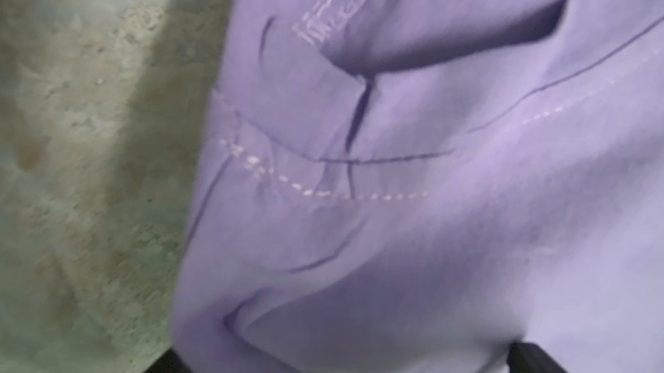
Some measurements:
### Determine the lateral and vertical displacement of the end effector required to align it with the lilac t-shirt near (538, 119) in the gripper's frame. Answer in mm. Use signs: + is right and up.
[44, 56]

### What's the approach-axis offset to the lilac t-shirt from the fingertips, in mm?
18

